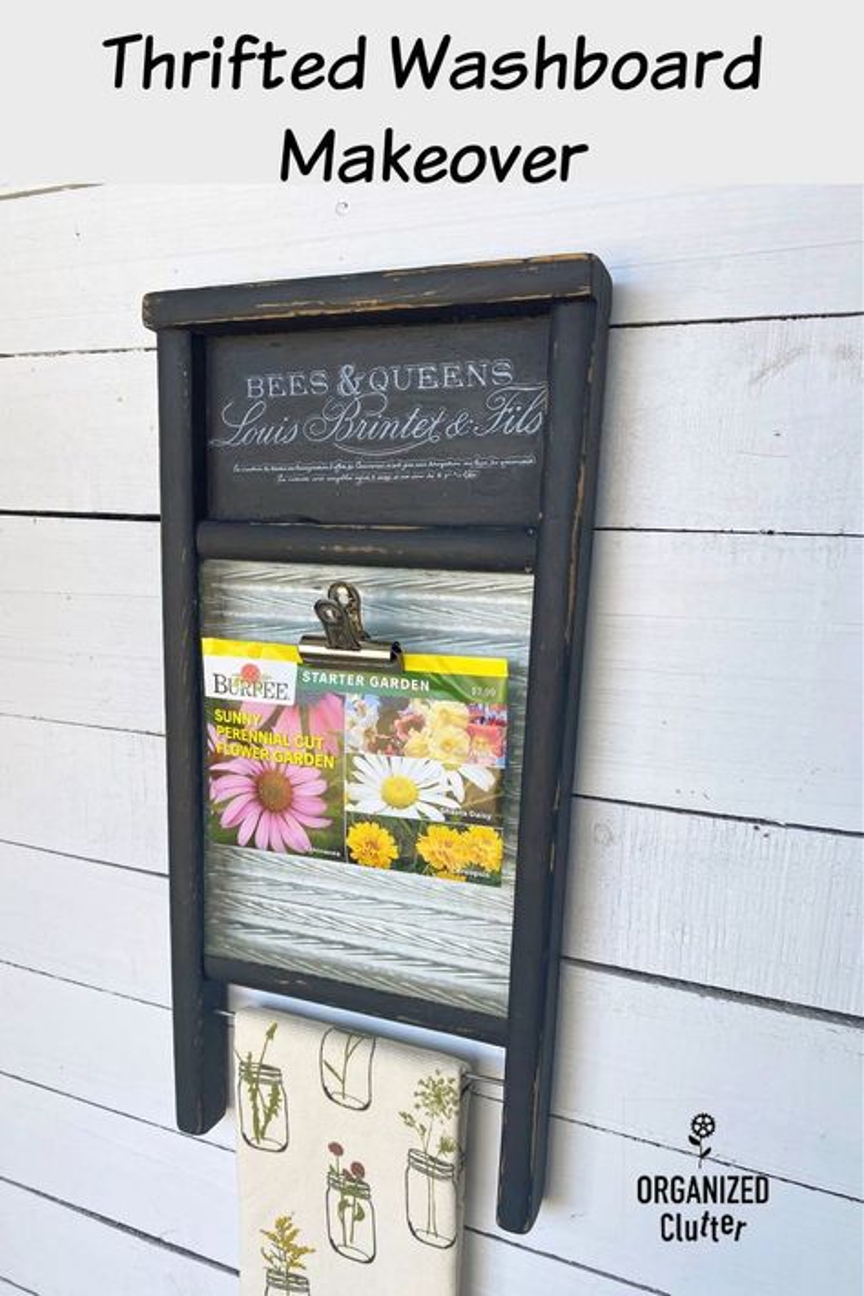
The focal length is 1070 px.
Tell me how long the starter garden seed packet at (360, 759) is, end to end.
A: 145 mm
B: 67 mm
A
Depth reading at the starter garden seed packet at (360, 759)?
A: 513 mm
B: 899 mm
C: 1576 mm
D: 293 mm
A
